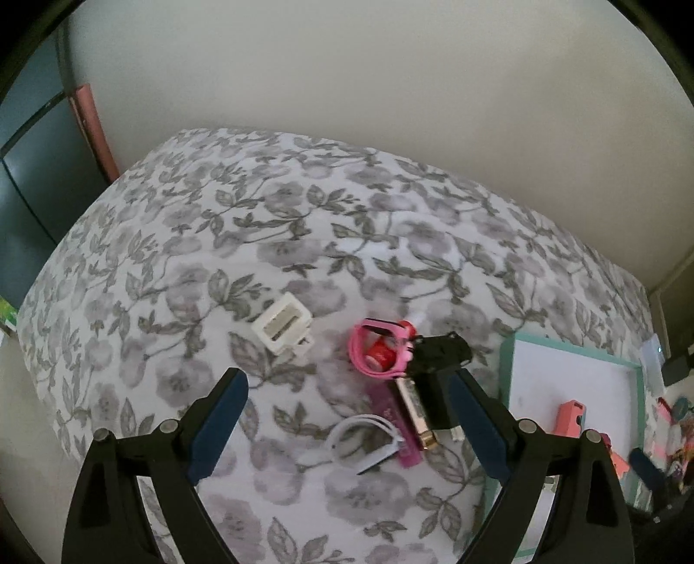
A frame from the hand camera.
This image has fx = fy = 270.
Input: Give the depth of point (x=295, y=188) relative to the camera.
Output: ~375 millimeters.
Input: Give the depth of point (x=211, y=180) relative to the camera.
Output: ~395 millimeters.
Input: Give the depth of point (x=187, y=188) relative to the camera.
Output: ~387 millimeters.
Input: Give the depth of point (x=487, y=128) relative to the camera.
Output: ~345 millimeters.
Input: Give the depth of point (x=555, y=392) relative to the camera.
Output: ~220 millimeters.
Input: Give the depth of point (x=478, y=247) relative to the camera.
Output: ~303 millimeters.
